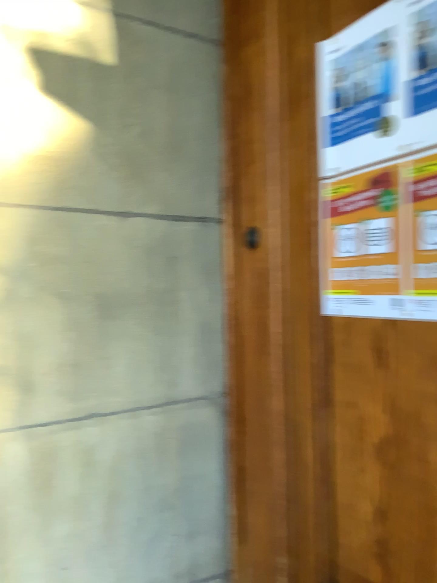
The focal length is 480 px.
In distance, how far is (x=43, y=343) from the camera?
1.13m

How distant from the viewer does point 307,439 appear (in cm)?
115

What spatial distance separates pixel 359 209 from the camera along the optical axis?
994 mm

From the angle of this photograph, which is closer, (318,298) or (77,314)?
(318,298)

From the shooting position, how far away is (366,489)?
3.24 feet

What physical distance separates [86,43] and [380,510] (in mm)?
1244

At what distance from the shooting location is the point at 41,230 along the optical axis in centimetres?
113

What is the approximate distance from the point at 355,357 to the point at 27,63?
0.99 meters

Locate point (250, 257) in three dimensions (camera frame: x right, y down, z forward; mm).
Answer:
(91, -77, 1344)

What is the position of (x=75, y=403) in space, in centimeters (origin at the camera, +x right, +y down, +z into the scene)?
(-34, 28, 117)

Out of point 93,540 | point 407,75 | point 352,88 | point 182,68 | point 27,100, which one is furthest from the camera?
point 182,68

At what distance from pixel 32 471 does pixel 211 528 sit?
0.55m

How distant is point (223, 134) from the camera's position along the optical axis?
1.40m

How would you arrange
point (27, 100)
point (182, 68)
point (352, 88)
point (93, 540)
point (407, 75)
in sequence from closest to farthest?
point (407, 75)
point (352, 88)
point (27, 100)
point (93, 540)
point (182, 68)

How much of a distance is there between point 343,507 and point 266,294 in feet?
1.77

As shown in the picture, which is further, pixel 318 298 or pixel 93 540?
pixel 93 540

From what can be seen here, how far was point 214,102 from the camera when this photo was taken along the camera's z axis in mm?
1388

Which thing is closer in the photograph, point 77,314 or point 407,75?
point 407,75

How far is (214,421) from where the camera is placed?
54.2 inches

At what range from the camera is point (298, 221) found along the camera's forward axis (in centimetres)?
119

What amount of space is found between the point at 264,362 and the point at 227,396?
17 cm

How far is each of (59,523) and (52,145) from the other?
89 cm

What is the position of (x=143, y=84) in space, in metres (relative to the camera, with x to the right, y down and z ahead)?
(-0.19, -0.53, 1.27)
